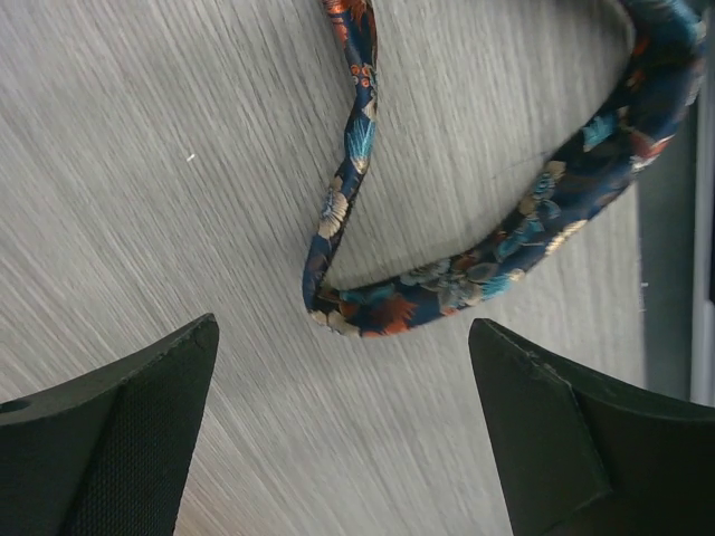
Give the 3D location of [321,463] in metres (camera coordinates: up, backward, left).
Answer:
(-0.117, -0.263, 0.023)

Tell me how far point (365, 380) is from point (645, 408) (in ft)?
0.564

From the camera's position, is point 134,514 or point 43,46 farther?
point 43,46

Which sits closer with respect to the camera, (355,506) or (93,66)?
(93,66)

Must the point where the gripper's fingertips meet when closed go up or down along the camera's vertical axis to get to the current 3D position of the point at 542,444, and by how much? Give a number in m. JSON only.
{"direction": "down", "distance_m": 0.020}

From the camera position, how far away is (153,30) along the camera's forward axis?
0.157 meters

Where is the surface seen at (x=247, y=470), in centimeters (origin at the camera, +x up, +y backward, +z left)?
(-12.1, -26.4, 6.7)

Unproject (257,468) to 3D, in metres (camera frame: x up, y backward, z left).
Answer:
(-0.120, -0.263, 0.061)

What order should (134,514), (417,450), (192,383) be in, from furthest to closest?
(417,450)
(192,383)
(134,514)

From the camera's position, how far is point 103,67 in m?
0.162

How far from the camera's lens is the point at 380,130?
175 mm

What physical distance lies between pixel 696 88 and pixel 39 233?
0.262 m

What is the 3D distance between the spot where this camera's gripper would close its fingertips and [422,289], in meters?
0.052

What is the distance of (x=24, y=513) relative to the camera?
6.2 cm

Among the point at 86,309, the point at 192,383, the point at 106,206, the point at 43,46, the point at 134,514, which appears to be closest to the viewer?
the point at 134,514

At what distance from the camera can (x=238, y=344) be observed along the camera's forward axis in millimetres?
221

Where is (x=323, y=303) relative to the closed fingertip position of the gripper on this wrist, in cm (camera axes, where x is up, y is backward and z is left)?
(0.4, -4.1, 1.2)

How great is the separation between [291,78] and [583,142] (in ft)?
0.382

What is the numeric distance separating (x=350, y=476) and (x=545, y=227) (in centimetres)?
19.1

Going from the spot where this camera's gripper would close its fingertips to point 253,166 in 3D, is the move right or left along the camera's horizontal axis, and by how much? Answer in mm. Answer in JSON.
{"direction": "left", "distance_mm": 40}

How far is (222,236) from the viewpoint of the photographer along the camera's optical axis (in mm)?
194

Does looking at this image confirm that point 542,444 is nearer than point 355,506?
Yes

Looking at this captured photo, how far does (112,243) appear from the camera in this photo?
194 millimetres

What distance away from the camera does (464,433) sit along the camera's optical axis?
0.832 ft

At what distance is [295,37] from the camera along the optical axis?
15.9 cm

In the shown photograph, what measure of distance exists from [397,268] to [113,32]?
0.472 feet

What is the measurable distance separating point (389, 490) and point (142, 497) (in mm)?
215
